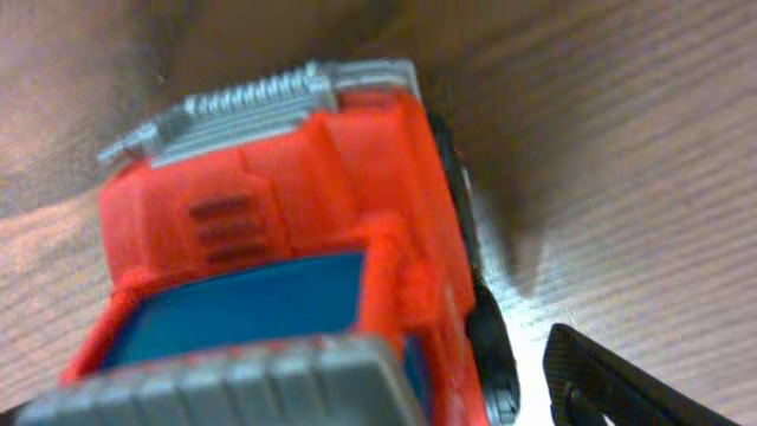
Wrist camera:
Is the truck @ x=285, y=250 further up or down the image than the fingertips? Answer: The truck @ x=285, y=250 is further up in the image.
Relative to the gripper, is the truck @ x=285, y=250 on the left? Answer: Yes
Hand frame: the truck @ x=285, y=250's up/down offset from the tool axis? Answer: I'd say 1.6 inches up.
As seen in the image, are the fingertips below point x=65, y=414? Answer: No.
